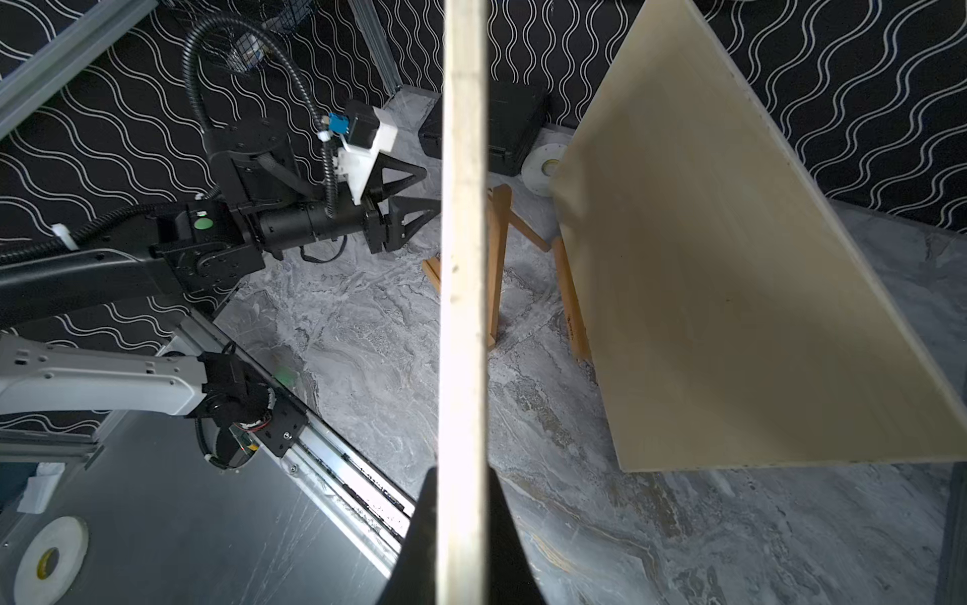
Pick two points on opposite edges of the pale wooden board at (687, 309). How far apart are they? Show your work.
Actual size ≈ 29.0 cm
Edge pixels: (596, 371), (832, 212)
Size in pixels = sqrt((832 - 596)^2 + (371 - 212)^2) = 285 px
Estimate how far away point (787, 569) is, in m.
0.398
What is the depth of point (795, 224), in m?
0.240
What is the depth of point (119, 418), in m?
0.646
